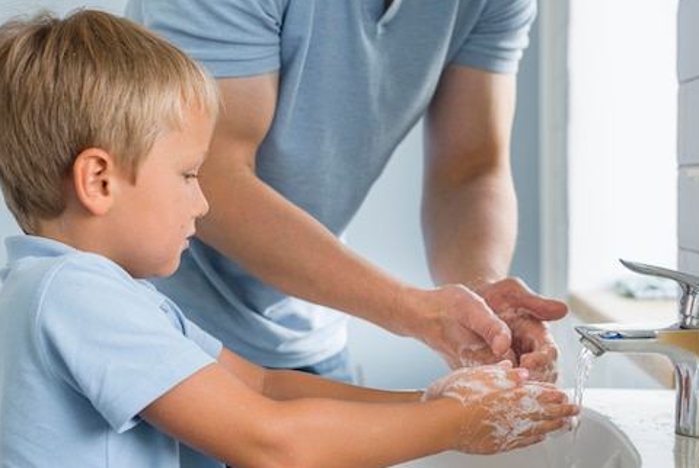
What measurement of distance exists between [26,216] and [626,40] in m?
1.78

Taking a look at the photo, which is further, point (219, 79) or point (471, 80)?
point (471, 80)

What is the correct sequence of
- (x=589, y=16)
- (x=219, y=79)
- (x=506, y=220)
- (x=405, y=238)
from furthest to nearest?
(x=405, y=238) → (x=589, y=16) → (x=506, y=220) → (x=219, y=79)

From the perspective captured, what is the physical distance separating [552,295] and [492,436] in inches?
74.5

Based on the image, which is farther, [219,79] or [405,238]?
[405,238]

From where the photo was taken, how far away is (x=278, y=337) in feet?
4.60

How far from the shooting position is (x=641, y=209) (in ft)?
7.93

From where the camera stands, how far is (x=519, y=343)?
1.11 meters

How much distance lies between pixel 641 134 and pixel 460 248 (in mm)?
1118

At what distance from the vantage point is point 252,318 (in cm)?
139

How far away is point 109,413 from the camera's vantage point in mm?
823

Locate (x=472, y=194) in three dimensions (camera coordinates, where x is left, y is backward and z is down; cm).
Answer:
(-17, -150, -6)

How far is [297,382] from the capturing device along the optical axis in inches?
43.7

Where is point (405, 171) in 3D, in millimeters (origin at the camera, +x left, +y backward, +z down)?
(-151, -2888, -169)

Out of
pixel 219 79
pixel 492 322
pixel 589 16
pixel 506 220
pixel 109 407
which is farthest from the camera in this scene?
pixel 589 16

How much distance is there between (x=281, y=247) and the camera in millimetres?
1180

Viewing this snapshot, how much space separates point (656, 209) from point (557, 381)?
1432 millimetres

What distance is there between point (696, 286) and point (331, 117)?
0.59 meters

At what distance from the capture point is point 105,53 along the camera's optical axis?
3.02ft

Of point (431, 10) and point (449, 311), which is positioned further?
point (431, 10)

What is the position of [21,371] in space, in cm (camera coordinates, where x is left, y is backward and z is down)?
(26, -86, 11)

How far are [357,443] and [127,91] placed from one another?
0.35 meters

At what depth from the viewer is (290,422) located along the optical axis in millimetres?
849
